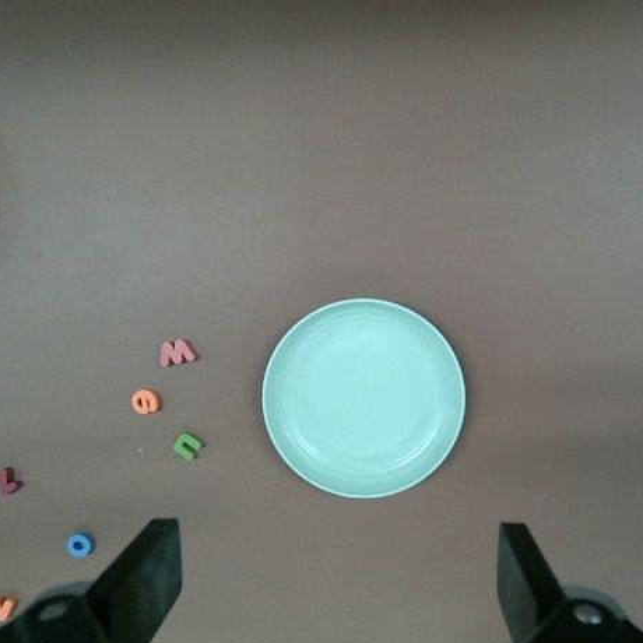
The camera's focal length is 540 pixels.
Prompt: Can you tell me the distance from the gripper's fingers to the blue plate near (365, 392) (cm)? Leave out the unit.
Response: 38.5

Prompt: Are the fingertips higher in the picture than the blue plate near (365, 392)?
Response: no

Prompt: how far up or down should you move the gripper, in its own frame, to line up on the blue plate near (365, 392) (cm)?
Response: down: 4.0

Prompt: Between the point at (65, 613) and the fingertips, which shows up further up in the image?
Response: the fingertips

